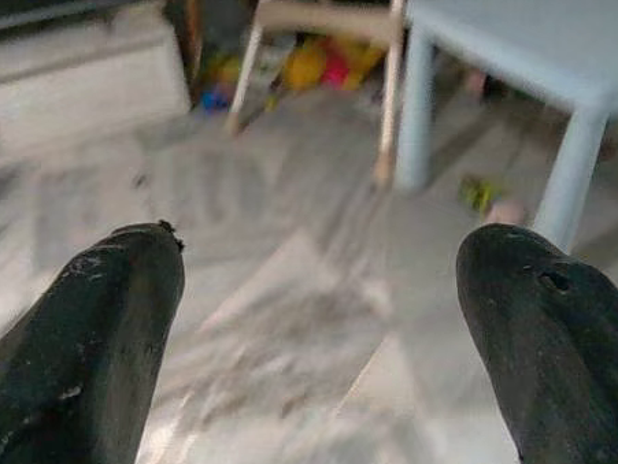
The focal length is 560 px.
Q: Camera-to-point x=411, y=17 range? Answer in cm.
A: 105.1
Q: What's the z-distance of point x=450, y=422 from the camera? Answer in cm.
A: 91.2
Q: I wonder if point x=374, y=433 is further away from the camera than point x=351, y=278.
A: no
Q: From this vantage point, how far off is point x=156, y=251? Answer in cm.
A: 8.8
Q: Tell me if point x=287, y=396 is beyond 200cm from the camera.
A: no
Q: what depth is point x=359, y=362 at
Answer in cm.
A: 99.9
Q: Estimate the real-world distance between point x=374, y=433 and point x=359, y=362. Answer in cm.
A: 13.3
